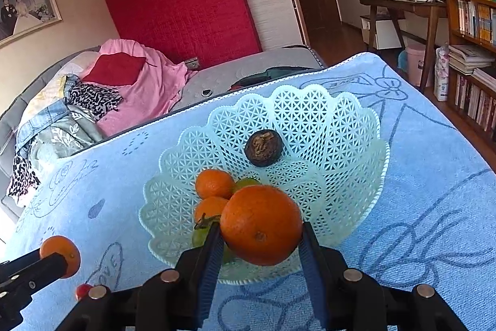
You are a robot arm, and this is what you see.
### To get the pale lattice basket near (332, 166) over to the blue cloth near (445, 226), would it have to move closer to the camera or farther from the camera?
closer

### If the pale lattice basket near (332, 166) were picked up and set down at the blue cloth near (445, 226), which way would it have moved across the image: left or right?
right

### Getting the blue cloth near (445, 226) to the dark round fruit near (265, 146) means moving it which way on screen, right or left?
left

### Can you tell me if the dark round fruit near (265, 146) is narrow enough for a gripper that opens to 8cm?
yes

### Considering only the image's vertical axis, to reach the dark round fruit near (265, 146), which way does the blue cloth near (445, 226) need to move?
up

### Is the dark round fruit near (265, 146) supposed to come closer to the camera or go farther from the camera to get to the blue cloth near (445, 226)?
closer

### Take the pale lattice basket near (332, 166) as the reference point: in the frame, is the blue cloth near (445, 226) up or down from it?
down

